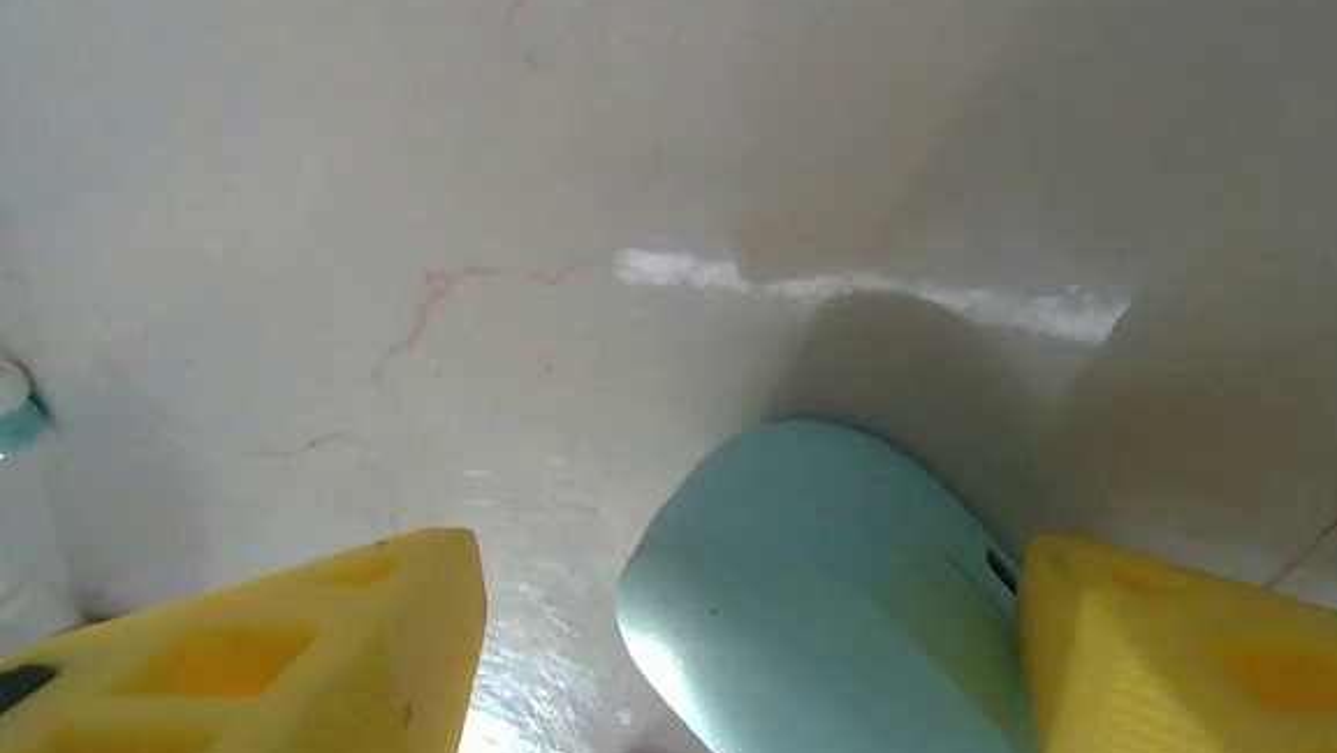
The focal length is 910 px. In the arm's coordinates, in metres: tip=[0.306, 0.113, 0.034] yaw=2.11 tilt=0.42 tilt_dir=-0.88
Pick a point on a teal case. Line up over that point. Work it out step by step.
Teal case: at (814, 617)
Where the gripper would land: (750, 573)
Gap right in the image ≈ 0.009 m
Gap up in the image ≈ 0.005 m (as if seen from straight overhead; perspective puts the point's pixel below the landing spot)
Image right, in the arm's axes = (cos(yaw), sin(yaw)) = (cos(2.11), sin(2.11)) = (-0.513, 0.858)
Image up, in the arm's axes = (-sin(yaw), cos(yaw)) = (-0.858, -0.513)
Move = gap right × image right + gap up × image up = 0.009 × (-0.513, 0.858) + 0.005 × (-0.858, -0.513) = (-0.009, 0.005) m
Goal = tip + move = (0.306, 0.113) + (-0.009, 0.005) = (0.297, 0.118) m
Distance to move = √((-0.009)² + 0.005²) = 0.010 m
Lined up already (within 0.02 m)? 0.010 < 0.02, so yes
